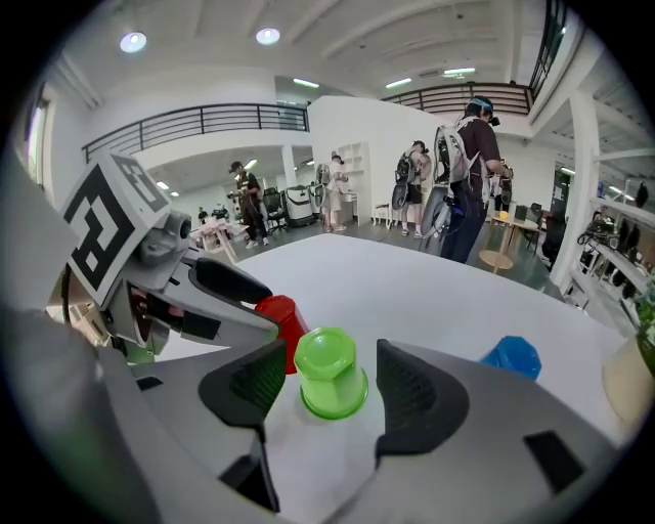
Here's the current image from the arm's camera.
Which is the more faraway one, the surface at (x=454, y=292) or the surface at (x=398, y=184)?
the surface at (x=398, y=184)
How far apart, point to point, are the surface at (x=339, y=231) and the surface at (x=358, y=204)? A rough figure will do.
1.1 m
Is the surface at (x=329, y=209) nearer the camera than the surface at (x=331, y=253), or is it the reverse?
the surface at (x=331, y=253)
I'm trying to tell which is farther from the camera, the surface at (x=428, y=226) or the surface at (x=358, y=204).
the surface at (x=358, y=204)
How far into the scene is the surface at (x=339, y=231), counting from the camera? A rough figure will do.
3.9 m
